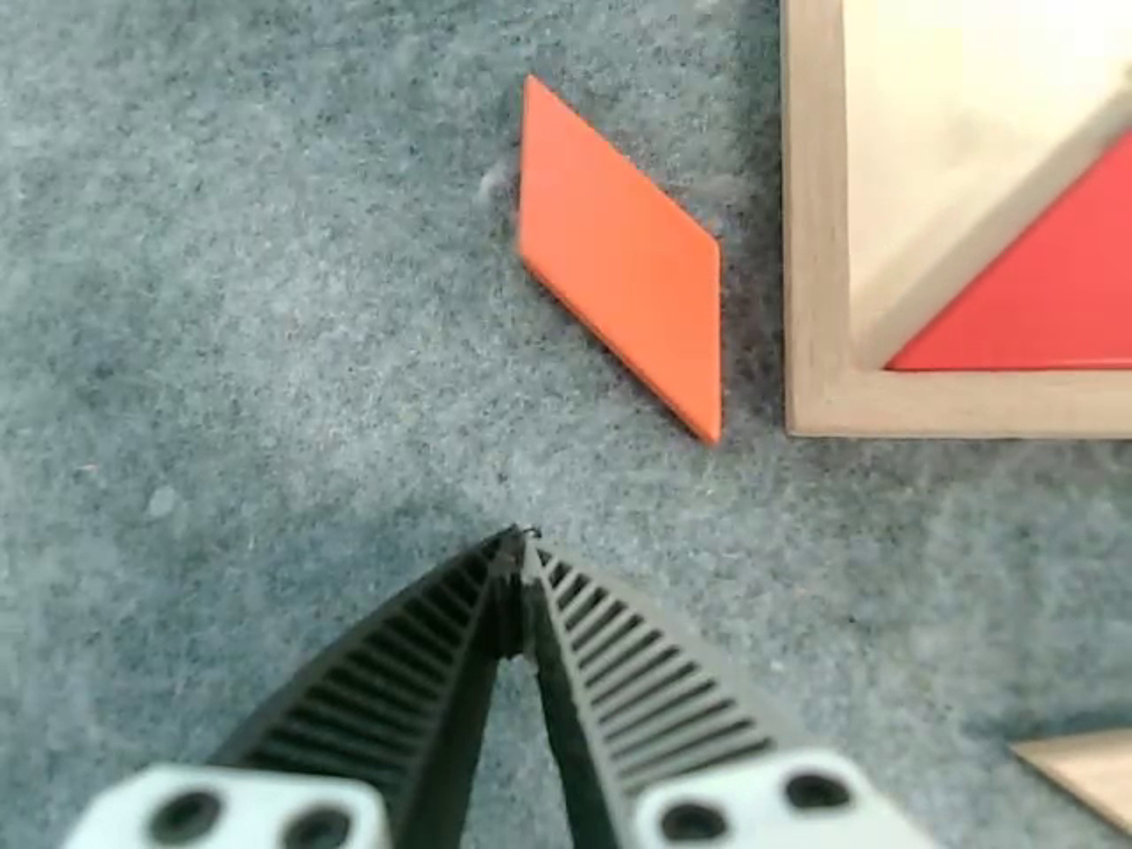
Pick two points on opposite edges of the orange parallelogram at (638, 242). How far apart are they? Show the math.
Actual span ~ 2.6 cm
Opposite edges: (571, 310), (677, 203)
Apparent span = sqrt((677 - 571)**2 + (310 - 203)**2) = 151 px
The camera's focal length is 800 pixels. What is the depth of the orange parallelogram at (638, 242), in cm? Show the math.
Depth = focal length * actual span / apparent span = 800 * 2.6 / 151 = 13.8 cm
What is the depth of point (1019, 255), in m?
0.126
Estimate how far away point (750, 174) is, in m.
0.145
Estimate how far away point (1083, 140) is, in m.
0.134
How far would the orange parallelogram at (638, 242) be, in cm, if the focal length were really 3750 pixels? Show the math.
Depth = focal length * actual span / apparent span = 3750 * 2.6 / 151 = 64.6 cm
